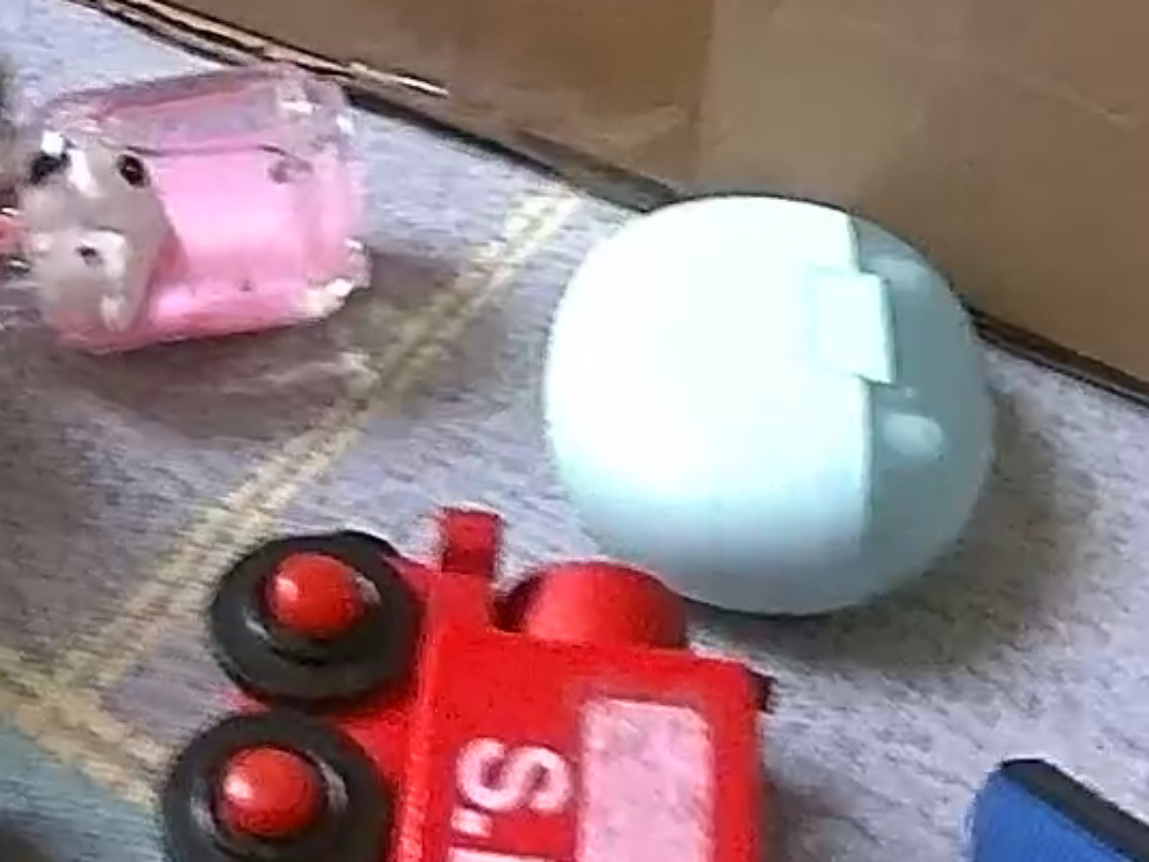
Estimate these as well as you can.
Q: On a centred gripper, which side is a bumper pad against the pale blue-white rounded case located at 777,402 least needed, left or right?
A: left
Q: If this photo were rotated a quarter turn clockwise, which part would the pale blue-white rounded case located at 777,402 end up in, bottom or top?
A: bottom
